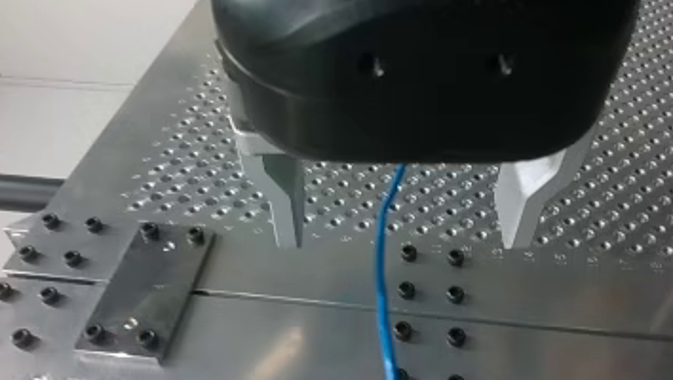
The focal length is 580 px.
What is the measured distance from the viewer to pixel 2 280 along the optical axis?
364 millimetres

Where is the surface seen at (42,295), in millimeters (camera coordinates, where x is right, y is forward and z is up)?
(-175, 352, -63)

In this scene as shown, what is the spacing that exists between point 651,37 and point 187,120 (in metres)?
0.463

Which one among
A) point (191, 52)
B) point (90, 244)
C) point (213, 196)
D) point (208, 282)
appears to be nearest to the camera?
point (208, 282)

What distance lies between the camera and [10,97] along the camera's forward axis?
1759mm

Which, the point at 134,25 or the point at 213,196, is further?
the point at 134,25

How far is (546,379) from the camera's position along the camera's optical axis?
304 mm

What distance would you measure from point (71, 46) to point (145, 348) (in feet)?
5.223

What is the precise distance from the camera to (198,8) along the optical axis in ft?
2.108

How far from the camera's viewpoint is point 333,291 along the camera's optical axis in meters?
0.351

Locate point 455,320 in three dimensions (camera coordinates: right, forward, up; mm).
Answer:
(70, 334, -76)

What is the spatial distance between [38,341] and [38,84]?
5.541 ft

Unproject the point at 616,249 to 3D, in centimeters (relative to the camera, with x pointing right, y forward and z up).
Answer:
(18.4, 37.1, -3.9)

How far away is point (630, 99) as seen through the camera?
0.500 meters

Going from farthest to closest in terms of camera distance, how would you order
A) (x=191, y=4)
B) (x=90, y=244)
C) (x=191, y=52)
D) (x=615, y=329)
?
(x=191, y=4), (x=191, y=52), (x=90, y=244), (x=615, y=329)

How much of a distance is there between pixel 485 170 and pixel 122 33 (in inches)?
57.16

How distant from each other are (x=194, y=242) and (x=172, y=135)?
0.421 feet

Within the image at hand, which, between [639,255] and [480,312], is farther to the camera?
[639,255]

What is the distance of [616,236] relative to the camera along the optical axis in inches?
15.05

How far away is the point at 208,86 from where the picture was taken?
0.527 m

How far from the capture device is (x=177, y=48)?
579mm

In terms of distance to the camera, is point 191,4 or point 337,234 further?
point 191,4

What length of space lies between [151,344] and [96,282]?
0.071 m
